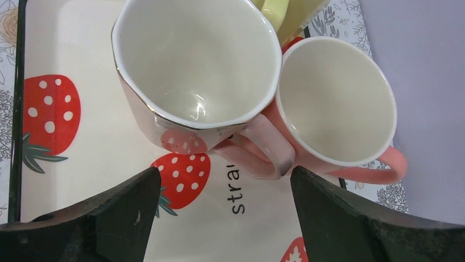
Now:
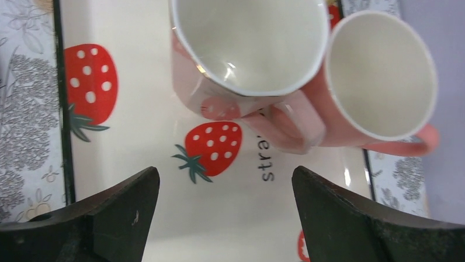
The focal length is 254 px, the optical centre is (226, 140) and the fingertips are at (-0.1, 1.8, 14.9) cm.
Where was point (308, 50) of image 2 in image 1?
[265, 75]
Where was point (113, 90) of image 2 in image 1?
[75, 120]
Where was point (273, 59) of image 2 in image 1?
[233, 87]
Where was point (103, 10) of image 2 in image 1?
[70, 43]
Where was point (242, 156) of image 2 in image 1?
[210, 187]
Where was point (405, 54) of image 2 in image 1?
[361, 78]
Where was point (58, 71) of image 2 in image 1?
[14, 100]
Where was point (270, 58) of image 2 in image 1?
[230, 86]
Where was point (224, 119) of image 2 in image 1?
[188, 151]
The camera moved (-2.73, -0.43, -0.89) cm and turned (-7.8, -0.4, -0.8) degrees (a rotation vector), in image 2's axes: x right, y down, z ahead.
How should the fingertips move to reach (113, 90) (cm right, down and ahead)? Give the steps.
Match in image 1: (75, 120)
Lens distortion: small
With the camera's turn undone = (75, 120) rotated by (7.8, 0.4, 0.8) degrees = (75, 83)
Shift in x = 75 - 113 = -38 px
Pixels from centre = 75 - 226 = -151 px
Depth = (focal length × move right - pixels from centre × move ahead) / shift = (254 × (-2.73) - (-151) × (-0.89)) / (-38) = (-693.42 - 134.39) / (-38) = -827.81 / (-38) = 21.8 cm
Right of the camera = (x - centre x) × depth / focal length = (113 - 226) × 21.8 / 254 = -9.7 cm
Down from the camera = (y - centre y) × depth / focal length = (90 - 140) × 21.8 / 254 = -4.3 cm
From the fingertips = (right, down, depth) - fingertips = (-9.7, -4.3, 21.8) - (-0.1, 1.8, 14.9) = (-9.6, -6.1, 6.9) cm
Between the fingers? no
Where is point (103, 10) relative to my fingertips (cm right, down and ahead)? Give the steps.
Match in image 1: (70, 43)
Lens distortion: small
With the camera's turn undone = (70, 43) rotated by (7.8, 0.4, 0.8) degrees = (64, -1)
Shift in x = 64 - 103 = -39 px
Pixels from centre = 64 - 226 = -162 px
Depth = (focal length × move right - pixels from centre × move ahead) / shift = (254 × (-2.73) - (-162) × (-0.89)) / (-39) = (-693.42 - 144.18) / (-39) = -837.6 / (-39) = 21.5 cm
Right of the camera ≈ -10.6 cm
Down from the camera ≈ -11.2 cm
From the fingertips = (right, down, depth) - fingertips = (-10.6, -11.2, 21.5) - (-0.1, 1.8, 14.9) = (-10.5, -13.0, 6.6) cm
Between the fingers? no
